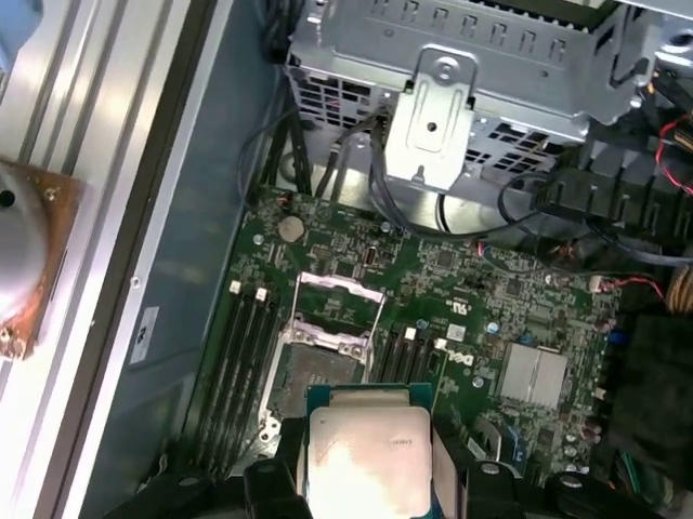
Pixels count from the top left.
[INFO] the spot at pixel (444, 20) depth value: 26.6 centimetres
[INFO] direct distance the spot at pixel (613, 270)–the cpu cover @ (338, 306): 21.8 centimetres
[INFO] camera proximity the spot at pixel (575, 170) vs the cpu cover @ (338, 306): the spot at pixel (575, 170)
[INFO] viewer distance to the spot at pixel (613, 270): 33.5 centimetres
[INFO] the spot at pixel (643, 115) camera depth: 25.1 centimetres
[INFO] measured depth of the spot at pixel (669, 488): 26.8 centimetres
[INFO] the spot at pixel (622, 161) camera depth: 26.3 centimetres
